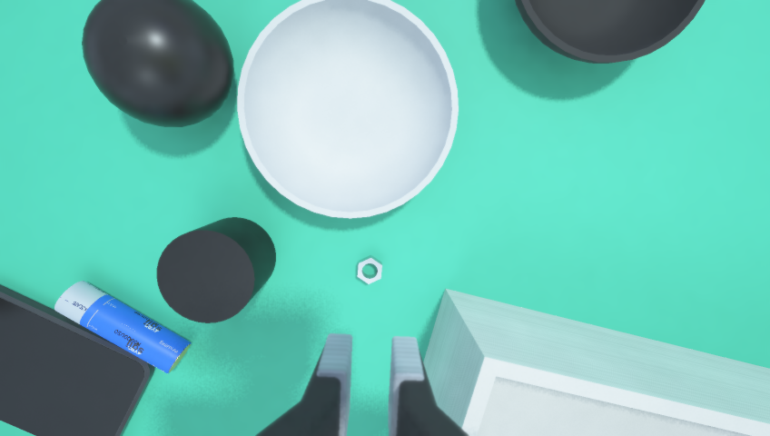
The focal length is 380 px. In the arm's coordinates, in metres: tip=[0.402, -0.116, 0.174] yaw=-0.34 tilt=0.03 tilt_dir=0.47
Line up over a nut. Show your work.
Nut: pixel (371, 277)
Where the gripper would land: (371, 272)
Error right in the picture: about 0.001 m
Error up in the picture: about -0.002 m
Picture right, in the arm's axes = (cos(yaw), sin(yaw)) = (cos(-0.34), sin(-0.34)) = (0.943, -0.333)
Picture up, in the arm's axes = (-sin(yaw), cos(yaw)) = (0.333, 0.943)
Move = error right * picture right + error up * picture up = 0.001 * (0.943, -0.333) + (-0.002) * (0.333, 0.943) = (0.000, -0.002) m
Target = tip + move = (0.402, -0.116) + (0.000, -0.002) = (0.402, -0.118) m
Distance to move = sqrt(0.000^2 + (-0.002)^2) = 0.002 m
Lined up already (within 0.02 m)? 0.002 < 0.02, so yes
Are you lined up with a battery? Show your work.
Battery: pixel (123, 325)
Where the gripper would land: (371, 272)
Error right in the picture: about -0.127 m
Error up in the picture: about -0.029 m
Picture right, in the arm's axes = (cos(yaw), sin(yaw)) = (cos(-0.34), sin(-0.34)) = (0.943, -0.333)
Picture up, in the arm's axes = (-sin(yaw), cos(yaw)) = (0.333, 0.943)
Move = error right * picture right + error up * picture up = -0.127 * (0.943, -0.333) + (-0.029) * (0.333, 0.943) = (-0.129, 0.015) m
Target = tip + move = (0.402, -0.116) + (-0.129, 0.015) = (0.273, -0.101) m
Distance to move = sqrt((-0.129)^2 + 0.015^2) = 0.130 m
Lined up (within 0.02 m)? 0.130 >= 0.02, so no
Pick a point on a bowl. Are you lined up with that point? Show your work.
Bowl: pixel (348, 105)
Where the gripper would land: (371, 272)
Error right in the picture: about -0.016 m
Error up in the picture: about 0.089 m
Picture right, in the arm's axes = (cos(yaw), sin(yaw)) = (cos(-0.34), sin(-0.34)) = (0.943, -0.333)
Picture up, in the arm's axes = (-sin(yaw), cos(yaw)) = (0.333, 0.943)
Move = error right * picture right + error up * picture up = -0.016 * (0.943, -0.333) + 0.089 * (0.333, 0.943) = (0.015, 0.089) m
Target = tip + move = (0.402, -0.116) + (0.015, 0.089) = (0.417, -0.027) m
Distance to move = sqrt(0.015^2 + 0.089^2) = 0.090 m
Lined up (within 0.02 m)? 0.090 >= 0.02, so no
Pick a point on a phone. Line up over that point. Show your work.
Phone: pixel (64, 373)
Where the gripper would land: (371, 272)
Error right in the picture: about -0.164 m
Error up in the picture: about -0.062 m
Picture right, in the arm's axes = (cos(yaw), sin(yaw)) = (cos(-0.34), sin(-0.34)) = (0.943, -0.333)
Picture up, in the arm's axes = (-sin(yaw), cos(yaw)) = (0.333, 0.943)
Move = error right * picture right + error up * picture up = -0.164 * (0.943, -0.333) + (-0.062) * (0.333, 0.943) = (-0.175, -0.004) m
Target = tip + move = (0.402, -0.116) + (-0.175, -0.004) = (0.227, -0.120) m
Distance to move = sqrt((-0.175)^2 + (-0.004)^2) = 0.175 m
Lined up already (within 0.02 m)? 0.175 >= 0.02, so no
